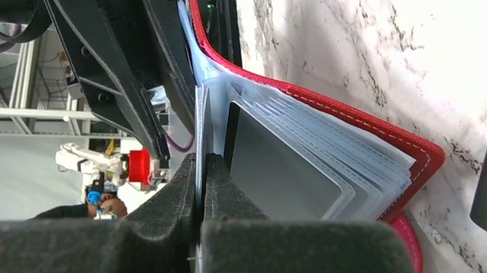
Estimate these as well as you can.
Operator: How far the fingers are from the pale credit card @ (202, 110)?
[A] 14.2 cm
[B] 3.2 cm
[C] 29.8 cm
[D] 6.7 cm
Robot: B
